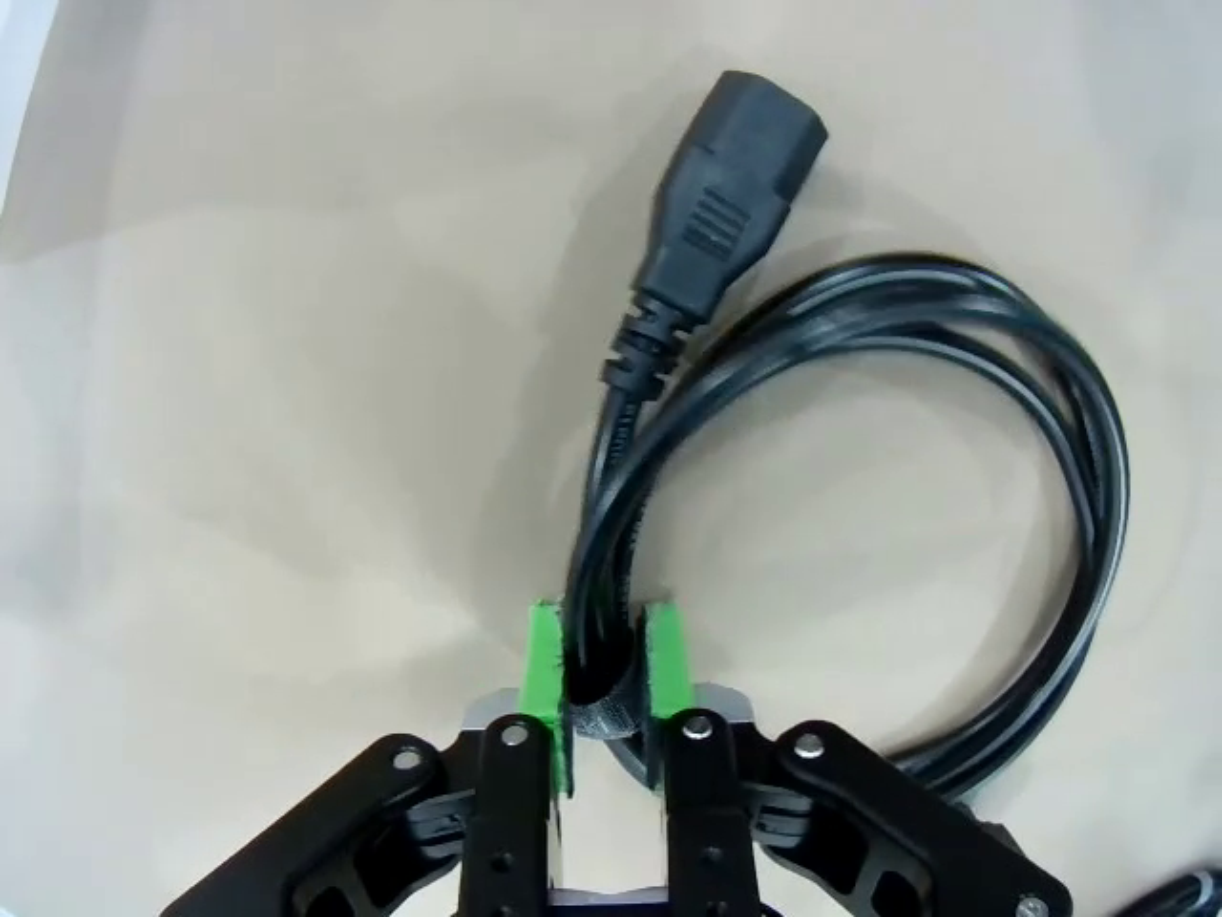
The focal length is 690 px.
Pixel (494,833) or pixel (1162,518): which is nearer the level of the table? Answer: pixel (1162,518)
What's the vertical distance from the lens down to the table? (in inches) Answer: 5.3
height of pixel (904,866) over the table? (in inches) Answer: 3.1
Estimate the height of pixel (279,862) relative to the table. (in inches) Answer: 3.2
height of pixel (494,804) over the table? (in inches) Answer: 2.6
